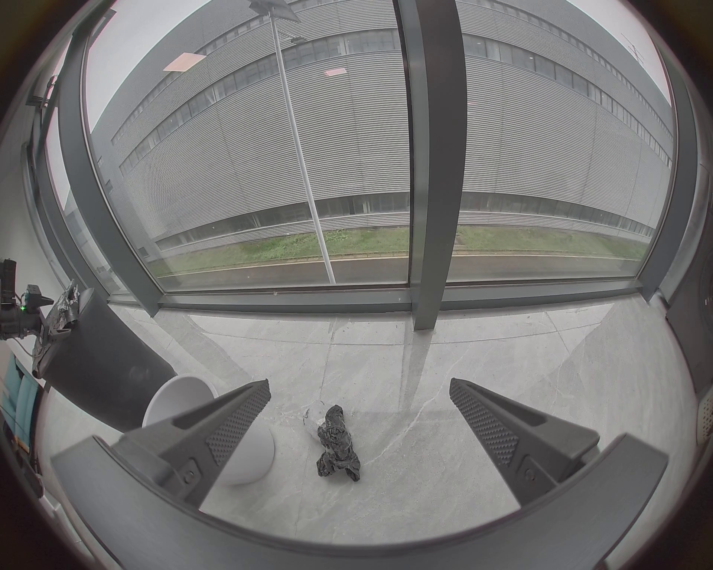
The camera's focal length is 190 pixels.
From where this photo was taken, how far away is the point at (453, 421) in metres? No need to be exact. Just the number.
0.37
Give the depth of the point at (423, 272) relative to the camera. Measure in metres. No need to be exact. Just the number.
0.43
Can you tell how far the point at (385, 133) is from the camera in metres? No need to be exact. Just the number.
0.36
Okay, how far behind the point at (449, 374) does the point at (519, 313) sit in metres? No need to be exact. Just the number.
0.08
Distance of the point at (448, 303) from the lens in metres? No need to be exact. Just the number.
0.58
